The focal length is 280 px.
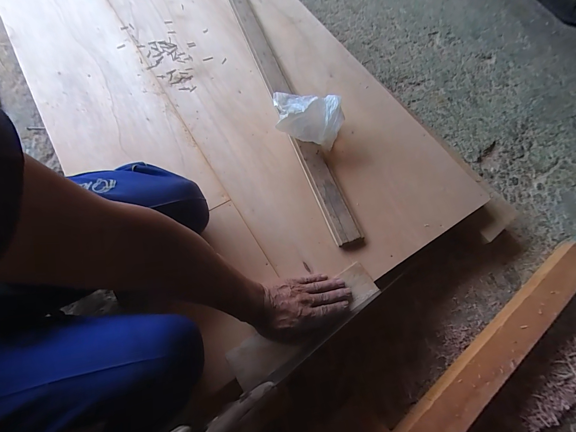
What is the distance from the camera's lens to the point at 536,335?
52.9cm

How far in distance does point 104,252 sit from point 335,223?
0.394 meters

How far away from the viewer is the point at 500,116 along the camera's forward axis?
82.8 cm

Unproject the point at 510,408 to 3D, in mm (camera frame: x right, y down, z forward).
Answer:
(413, 357, 521)

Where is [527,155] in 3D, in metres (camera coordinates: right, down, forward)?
(0.669, -0.170, 0.784)

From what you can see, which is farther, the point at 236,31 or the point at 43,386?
the point at 236,31

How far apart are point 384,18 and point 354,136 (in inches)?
25.31

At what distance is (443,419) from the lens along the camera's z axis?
452mm

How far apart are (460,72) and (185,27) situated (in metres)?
0.848

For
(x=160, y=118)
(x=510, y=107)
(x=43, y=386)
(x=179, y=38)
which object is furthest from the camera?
(x=510, y=107)

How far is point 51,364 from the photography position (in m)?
0.302

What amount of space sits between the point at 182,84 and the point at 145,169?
325 mm

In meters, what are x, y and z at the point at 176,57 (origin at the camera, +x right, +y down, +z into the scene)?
(-0.279, -0.399, 0.705)

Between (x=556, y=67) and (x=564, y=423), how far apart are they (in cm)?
103.5

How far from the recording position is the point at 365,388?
504 mm

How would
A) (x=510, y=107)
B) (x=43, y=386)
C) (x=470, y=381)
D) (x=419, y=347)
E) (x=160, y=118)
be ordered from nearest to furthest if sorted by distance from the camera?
(x=43, y=386) < (x=470, y=381) < (x=419, y=347) < (x=160, y=118) < (x=510, y=107)

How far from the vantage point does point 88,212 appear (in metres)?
0.216

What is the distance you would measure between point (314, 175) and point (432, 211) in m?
0.256

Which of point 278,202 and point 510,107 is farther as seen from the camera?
point 510,107

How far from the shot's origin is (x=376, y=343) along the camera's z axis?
54.6 cm

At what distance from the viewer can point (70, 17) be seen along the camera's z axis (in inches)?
29.50

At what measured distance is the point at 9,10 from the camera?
2.364ft
